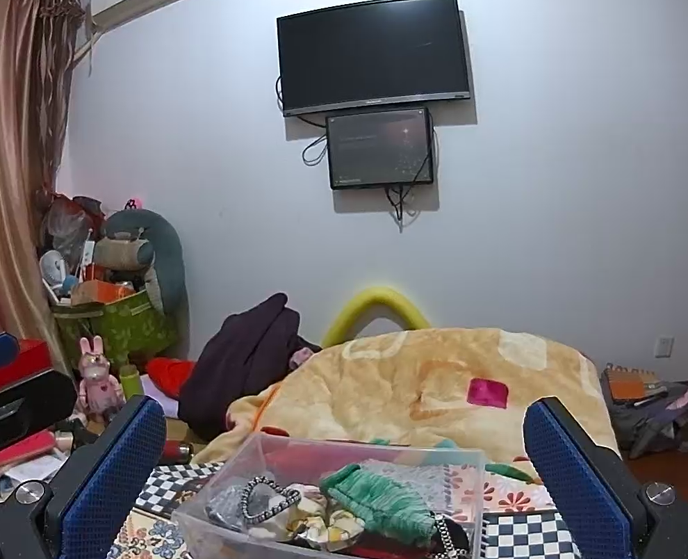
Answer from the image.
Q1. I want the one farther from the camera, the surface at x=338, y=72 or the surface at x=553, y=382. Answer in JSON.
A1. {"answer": "surface at x=338, y=72"}

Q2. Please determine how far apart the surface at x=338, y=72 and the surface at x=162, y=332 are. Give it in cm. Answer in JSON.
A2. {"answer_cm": 135}

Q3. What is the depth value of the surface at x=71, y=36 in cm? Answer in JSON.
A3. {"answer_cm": 177}

